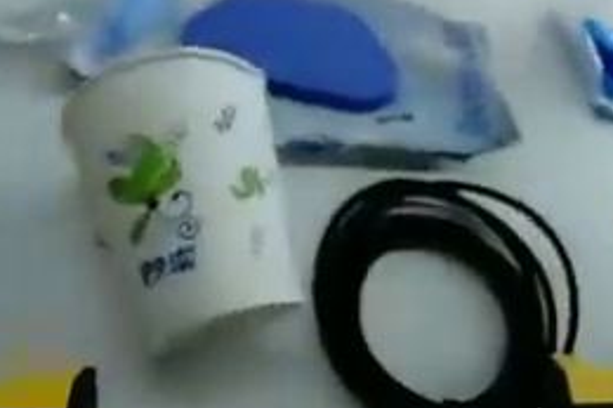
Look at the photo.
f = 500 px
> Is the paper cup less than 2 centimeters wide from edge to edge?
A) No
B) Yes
A
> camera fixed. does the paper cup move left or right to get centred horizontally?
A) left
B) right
B
